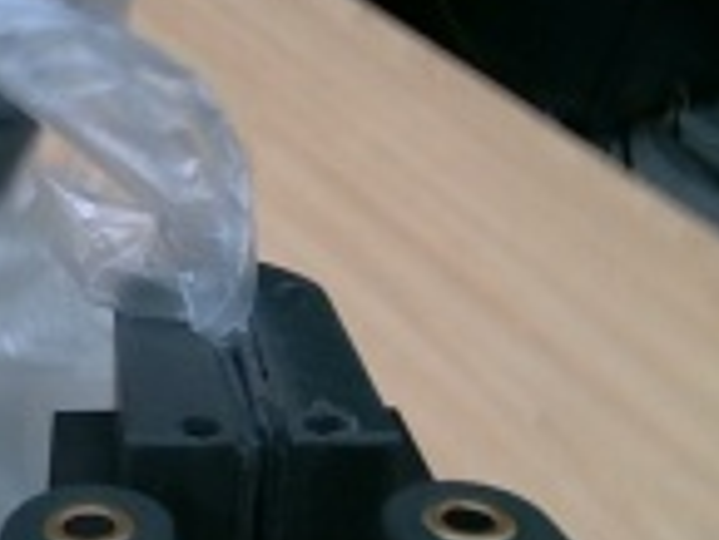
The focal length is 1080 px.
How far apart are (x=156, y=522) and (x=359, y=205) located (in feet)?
1.47

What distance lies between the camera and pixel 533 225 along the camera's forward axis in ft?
1.75

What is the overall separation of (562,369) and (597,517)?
73mm

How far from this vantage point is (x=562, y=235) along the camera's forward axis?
1.756 feet

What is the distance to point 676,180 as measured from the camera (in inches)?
77.72

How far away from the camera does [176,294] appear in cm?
10.6

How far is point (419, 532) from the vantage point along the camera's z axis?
0.07 meters

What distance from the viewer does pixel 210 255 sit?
4.26 inches

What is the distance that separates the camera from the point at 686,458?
0.44 metres

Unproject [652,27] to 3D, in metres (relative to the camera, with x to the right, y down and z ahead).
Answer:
(0.428, -0.369, 1.775)

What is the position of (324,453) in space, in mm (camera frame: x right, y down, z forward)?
(-3, 13, 79)

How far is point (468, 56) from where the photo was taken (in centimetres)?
181.8

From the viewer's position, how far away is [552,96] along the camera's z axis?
1.81m

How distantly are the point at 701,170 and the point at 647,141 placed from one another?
4.09 inches

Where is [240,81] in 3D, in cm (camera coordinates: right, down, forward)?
(-6.4, -10.0, 57.1)
